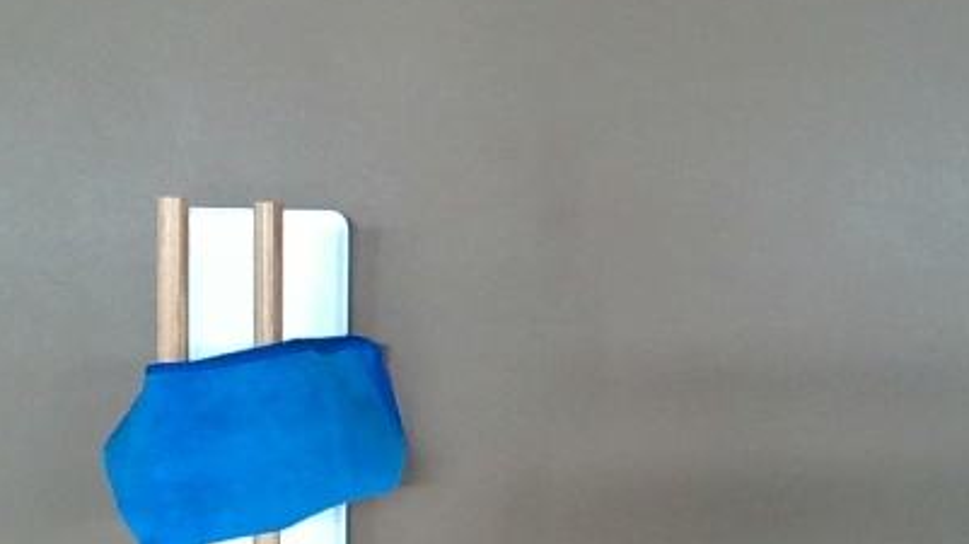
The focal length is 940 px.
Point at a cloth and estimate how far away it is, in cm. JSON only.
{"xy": [233, 443], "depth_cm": 46.8}
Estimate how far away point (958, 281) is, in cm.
59.9
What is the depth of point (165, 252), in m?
0.45
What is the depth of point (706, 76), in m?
0.58
